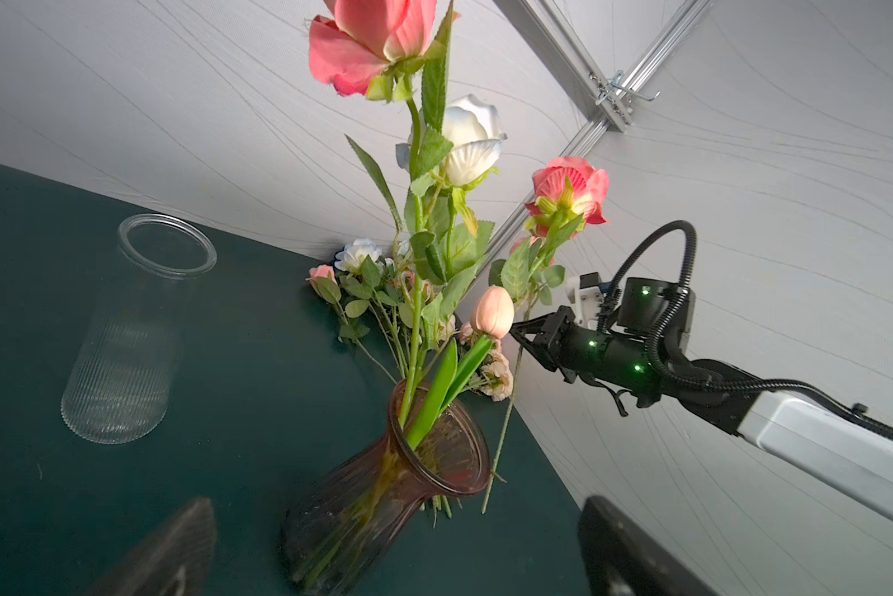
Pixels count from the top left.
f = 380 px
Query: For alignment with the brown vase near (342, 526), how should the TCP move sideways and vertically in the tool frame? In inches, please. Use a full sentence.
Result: For a straight-on approach to the brown vase, shift the end effector 1.6 inches to the left and 8.3 inches down.
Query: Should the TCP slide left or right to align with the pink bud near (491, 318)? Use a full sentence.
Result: To line up with the pink bud near (491, 318), the gripper must shift right.
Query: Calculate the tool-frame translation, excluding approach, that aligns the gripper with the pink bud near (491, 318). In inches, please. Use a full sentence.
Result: The in-plane displacement from the gripper axis to the pink bud near (491, 318) amounts to 3.3 inches to the right and 2.3 inches down.
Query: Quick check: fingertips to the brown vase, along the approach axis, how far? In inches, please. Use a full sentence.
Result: The approach-axis offset between the TCP and the brown vase is 5.8 inches.
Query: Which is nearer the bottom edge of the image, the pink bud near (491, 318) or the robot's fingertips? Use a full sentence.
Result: The robot's fingertips are nearer the bottom of the image than the pink bud near (491, 318).
